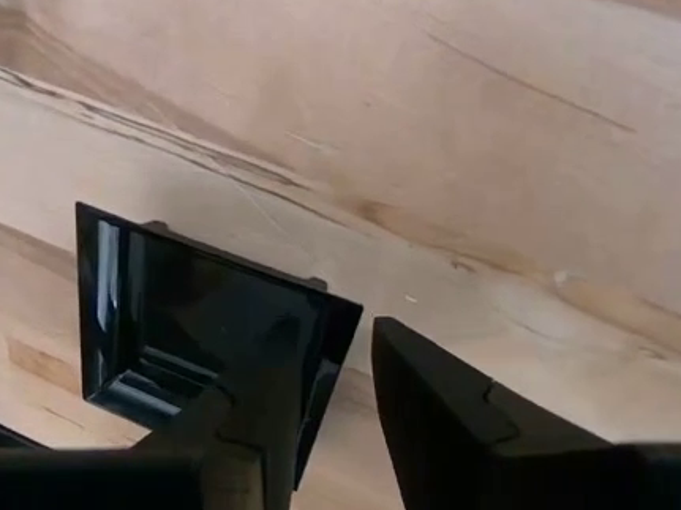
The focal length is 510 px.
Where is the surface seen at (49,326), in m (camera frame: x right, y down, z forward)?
(-0.088, 0.022, 0.147)

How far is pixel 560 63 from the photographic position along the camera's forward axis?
8.6 centimetres

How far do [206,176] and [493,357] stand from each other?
0.250ft

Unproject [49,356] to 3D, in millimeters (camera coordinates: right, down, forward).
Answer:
(-93, 32, 154)

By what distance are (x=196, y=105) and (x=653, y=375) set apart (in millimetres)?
110

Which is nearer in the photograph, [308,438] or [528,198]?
[528,198]

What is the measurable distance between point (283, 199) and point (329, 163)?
0.014m

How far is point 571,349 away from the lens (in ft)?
0.374

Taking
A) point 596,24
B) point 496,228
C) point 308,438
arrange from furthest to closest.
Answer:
point 308,438 → point 496,228 → point 596,24

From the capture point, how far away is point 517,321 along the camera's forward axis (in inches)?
4.48

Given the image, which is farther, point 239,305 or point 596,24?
point 239,305

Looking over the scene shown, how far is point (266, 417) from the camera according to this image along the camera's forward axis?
64 mm

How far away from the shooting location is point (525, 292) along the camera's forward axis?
0.110 meters

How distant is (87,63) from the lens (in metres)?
0.105

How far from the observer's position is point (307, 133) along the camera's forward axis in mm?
103

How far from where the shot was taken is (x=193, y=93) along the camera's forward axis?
0.103m

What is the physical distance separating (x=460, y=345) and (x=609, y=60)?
0.209 feet

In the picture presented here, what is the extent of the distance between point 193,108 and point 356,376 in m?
0.074

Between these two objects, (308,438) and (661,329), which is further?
(308,438)

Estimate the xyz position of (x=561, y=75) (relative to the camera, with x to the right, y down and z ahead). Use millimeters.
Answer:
(36, -29, 87)

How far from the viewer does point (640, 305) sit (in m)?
0.106

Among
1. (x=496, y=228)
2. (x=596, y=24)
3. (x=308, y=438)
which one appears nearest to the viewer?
(x=596, y=24)

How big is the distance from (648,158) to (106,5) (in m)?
0.104
